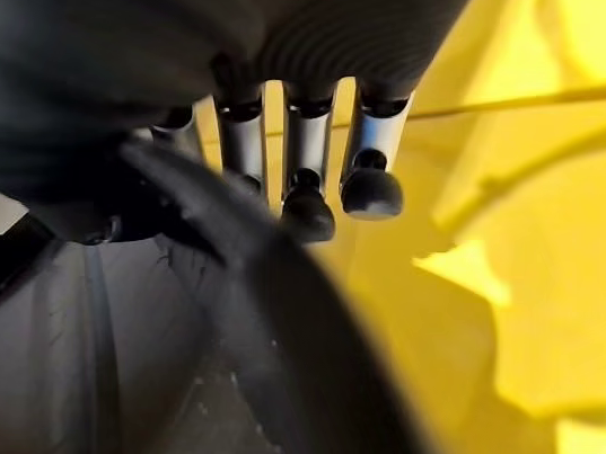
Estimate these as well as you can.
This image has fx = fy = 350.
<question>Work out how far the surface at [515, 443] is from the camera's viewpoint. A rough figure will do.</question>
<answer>roughly 0.15 m</answer>
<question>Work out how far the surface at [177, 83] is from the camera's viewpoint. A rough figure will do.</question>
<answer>roughly 0.07 m</answer>
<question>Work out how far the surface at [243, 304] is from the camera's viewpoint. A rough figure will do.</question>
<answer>roughly 0.07 m</answer>
